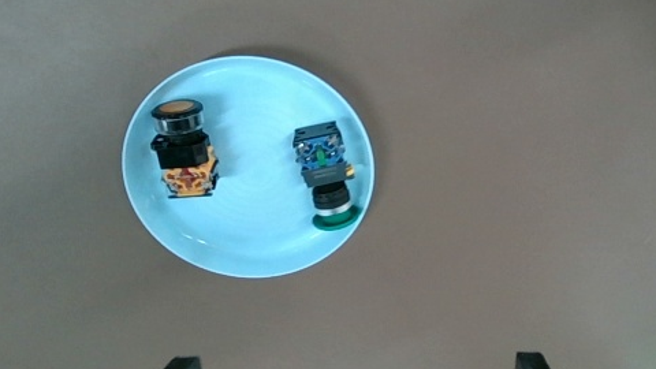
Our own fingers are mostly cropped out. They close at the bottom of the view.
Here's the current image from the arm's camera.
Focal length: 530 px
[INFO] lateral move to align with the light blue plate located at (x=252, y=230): left by 0.11 metres
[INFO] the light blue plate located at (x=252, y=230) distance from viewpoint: 0.44 metres
